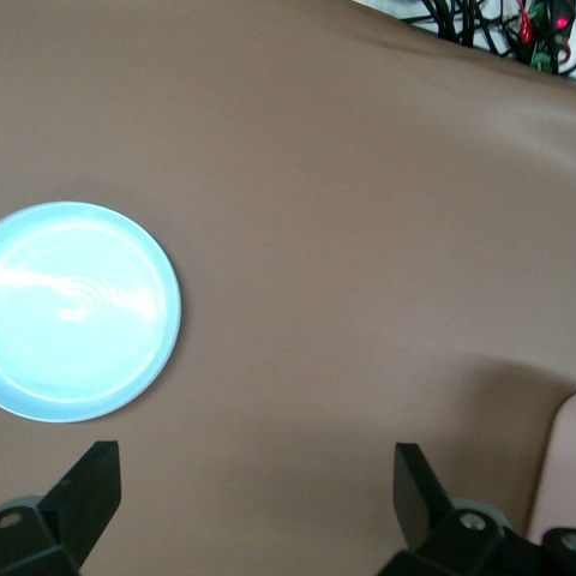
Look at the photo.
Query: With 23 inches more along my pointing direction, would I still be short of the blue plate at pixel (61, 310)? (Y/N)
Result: N.
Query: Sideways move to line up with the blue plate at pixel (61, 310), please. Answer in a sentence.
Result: The lateral move that lines the hand up with the blue plate at pixel (61, 310) is 18.4 centimetres to the left.
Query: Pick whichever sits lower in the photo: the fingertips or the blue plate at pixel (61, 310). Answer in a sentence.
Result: The fingertips are lower in the photo.
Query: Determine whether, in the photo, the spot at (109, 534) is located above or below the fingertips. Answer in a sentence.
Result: The spot at (109, 534) appears below the fingertips in the photo.
